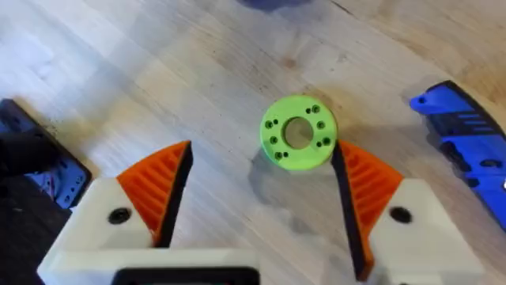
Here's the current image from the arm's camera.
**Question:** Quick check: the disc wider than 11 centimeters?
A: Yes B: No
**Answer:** B

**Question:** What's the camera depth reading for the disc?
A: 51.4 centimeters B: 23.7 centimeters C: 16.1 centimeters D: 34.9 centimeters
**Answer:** D

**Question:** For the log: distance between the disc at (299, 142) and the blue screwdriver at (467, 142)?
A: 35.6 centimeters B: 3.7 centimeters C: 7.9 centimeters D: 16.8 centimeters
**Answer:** D

